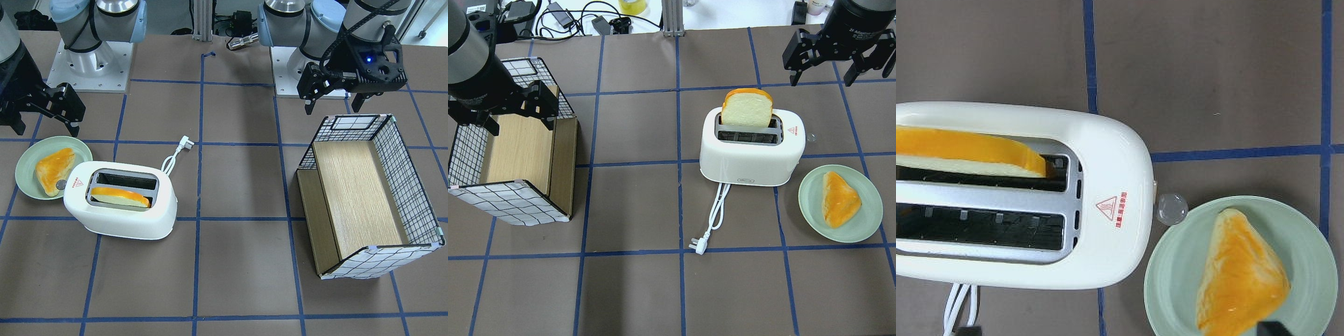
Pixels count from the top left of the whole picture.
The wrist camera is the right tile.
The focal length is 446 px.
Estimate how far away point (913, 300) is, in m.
0.50
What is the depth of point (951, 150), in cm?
22.7
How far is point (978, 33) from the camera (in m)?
0.46
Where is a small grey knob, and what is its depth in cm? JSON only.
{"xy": [1170, 210], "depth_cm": 32.3}
